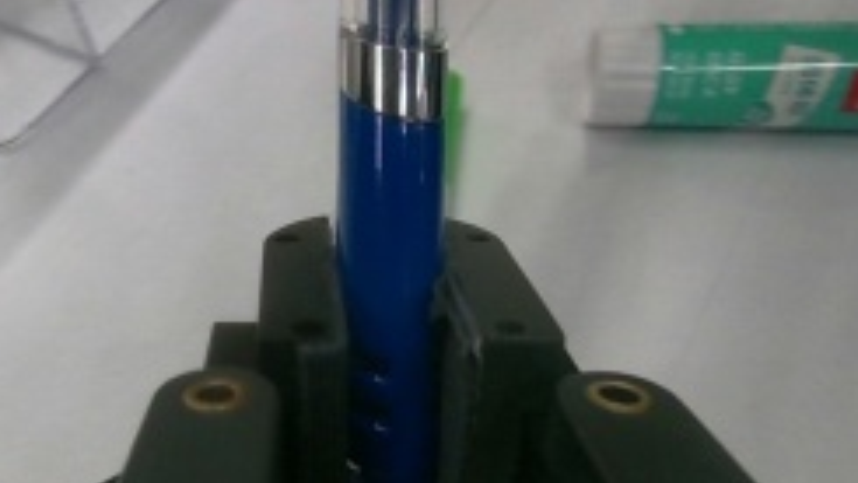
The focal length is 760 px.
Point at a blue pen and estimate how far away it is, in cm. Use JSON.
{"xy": [390, 50], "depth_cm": 8.1}
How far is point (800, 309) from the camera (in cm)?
17.2
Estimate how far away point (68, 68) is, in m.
0.239
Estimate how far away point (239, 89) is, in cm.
22.6
